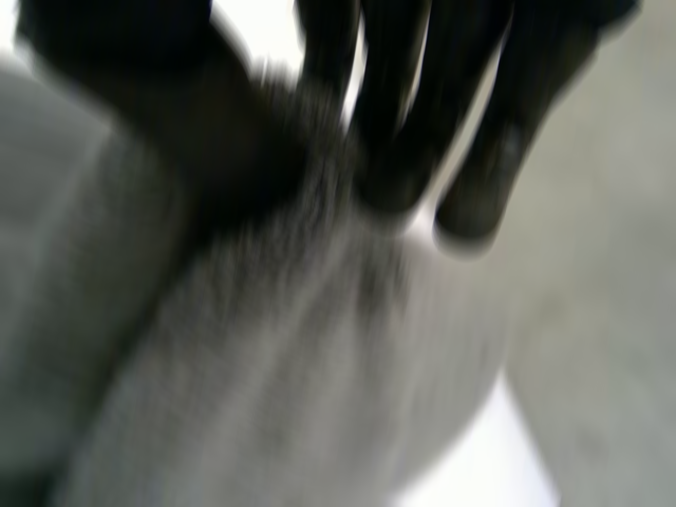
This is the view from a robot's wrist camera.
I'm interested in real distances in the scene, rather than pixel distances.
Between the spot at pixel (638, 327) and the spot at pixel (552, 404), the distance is 15.1 centimeters.
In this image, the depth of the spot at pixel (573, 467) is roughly 55.1 centimeters.
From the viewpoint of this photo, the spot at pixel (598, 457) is 53.6 centimeters away.
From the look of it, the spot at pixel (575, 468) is 54.9 centimeters from the camera.
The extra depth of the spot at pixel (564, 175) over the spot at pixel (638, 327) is 9.0 centimeters.
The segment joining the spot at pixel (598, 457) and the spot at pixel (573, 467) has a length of 3.5 centimeters.
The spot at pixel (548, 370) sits 59.0 centimeters from the camera.
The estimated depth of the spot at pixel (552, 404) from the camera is 57.8 centimeters.
